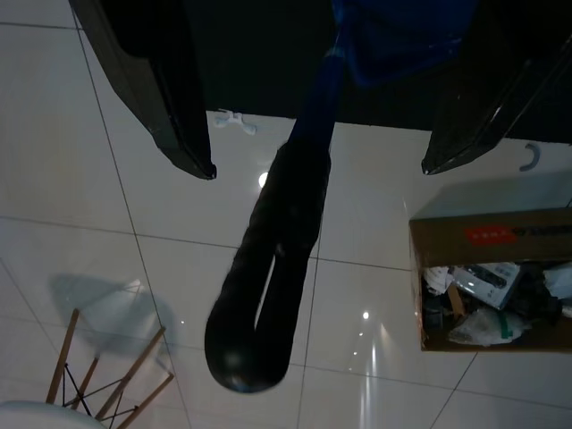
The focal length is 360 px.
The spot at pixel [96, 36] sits 6.3 centimeters from the camera.
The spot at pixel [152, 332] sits 132.4 centimeters from the camera.
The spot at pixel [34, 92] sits 83.6 centimeters from the camera.
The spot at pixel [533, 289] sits 77.5 centimeters from the camera.
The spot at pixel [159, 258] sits 108.7 centimeters from the camera.
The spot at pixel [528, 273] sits 77.4 centimeters from the camera.
